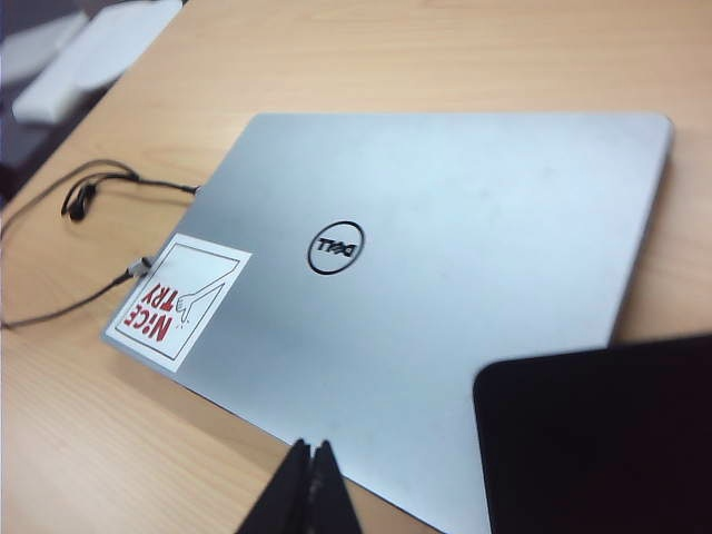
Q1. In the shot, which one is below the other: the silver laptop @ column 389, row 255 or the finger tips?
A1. In the shot, the finger tips are below the silver laptop @ column 389, row 255.

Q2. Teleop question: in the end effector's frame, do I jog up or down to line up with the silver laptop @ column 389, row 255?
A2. To aim directly at the silver laptop @ column 389, row 255, the end effector must shift, in its own frame, down.

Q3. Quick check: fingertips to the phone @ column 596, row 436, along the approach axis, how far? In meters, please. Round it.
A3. About 0.07 meters, forward only.

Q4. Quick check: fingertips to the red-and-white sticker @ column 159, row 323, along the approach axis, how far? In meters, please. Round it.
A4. About 0.21 meters, forward only.

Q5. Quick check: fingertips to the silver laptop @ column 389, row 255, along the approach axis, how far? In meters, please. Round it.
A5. About 0.19 meters, forward only.

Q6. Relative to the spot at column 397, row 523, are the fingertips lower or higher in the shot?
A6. In the shot, the fingertips appear higher than the spot at column 397, row 523.

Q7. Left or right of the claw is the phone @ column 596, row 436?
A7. I'm going with right.

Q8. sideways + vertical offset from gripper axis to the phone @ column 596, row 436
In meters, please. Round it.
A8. The in-plane displacement from the gripper axis to the phone @ column 596, row 436 amounts to 0.09 meters to the right and 0.07 meters down.

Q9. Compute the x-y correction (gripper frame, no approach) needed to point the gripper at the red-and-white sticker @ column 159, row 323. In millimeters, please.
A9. It's 134 millimeters to the left and 133 millimeters down in the gripper's frame.

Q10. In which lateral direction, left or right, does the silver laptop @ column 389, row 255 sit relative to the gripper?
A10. Looks like right.

